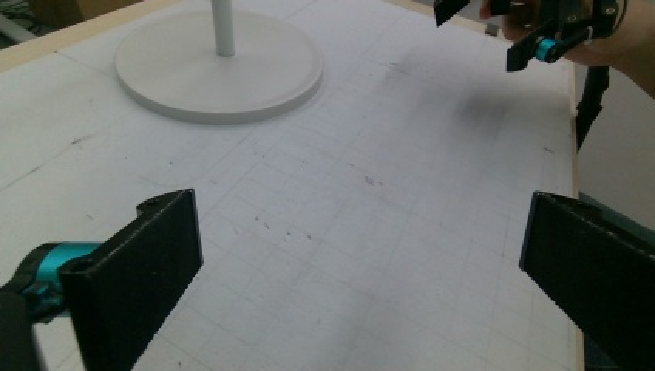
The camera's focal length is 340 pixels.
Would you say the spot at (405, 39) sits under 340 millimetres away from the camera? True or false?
False
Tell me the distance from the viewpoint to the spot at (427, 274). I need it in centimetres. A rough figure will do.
22 centimetres
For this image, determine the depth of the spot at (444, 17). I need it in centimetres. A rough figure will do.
33 centimetres
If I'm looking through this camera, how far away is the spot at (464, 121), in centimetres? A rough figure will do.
35 centimetres
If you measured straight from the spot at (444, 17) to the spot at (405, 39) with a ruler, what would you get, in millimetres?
137 millimetres
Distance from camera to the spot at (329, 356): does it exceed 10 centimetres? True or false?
True
